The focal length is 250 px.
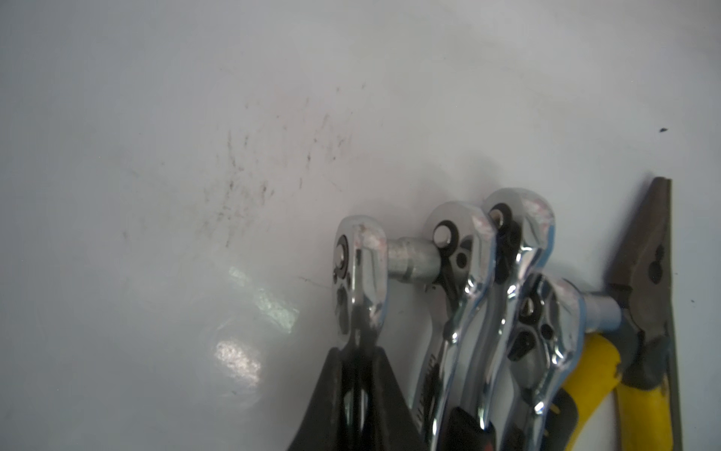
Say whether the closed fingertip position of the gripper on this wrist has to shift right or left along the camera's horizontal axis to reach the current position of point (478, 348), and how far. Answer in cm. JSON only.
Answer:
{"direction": "right", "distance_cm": 4.7}

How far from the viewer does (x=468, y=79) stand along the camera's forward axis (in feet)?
0.396

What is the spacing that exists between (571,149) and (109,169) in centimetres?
20.4

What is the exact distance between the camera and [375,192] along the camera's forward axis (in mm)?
110

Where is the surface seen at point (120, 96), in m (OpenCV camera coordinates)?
(-0.097, -0.047, 0.103)

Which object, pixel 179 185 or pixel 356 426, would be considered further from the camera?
pixel 179 185

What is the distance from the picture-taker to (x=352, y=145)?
0.365ft

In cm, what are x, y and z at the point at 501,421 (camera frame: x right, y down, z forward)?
(6.1, 8.1, 10.8)

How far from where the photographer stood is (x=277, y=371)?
0.329 feet

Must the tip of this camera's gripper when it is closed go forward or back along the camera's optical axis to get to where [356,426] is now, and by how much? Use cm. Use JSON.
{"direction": "back", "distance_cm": 2.1}

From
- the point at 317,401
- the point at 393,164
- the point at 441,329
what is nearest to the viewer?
the point at 317,401

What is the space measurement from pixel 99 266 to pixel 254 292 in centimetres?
5.8

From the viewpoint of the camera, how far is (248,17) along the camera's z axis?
0.112m

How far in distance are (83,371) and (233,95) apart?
11.3 centimetres

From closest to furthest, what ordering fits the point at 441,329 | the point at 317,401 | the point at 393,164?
the point at 317,401 → the point at 441,329 → the point at 393,164

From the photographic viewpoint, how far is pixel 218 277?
10.1 centimetres

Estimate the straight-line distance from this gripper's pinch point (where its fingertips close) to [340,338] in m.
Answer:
0.018

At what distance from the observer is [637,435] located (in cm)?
10.4

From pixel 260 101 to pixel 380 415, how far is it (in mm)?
115

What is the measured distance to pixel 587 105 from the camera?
0.415 feet

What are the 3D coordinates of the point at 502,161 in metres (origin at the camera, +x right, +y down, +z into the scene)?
(0.068, -0.025, 0.118)

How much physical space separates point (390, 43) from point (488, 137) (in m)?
0.062

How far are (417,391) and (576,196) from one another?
0.365 ft

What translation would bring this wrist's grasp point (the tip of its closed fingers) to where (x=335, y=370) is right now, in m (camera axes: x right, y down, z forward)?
(-0.006, -0.007, -0.015)

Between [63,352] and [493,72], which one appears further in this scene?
[493,72]

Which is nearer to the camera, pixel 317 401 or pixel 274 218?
pixel 317 401

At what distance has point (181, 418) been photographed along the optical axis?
0.095m
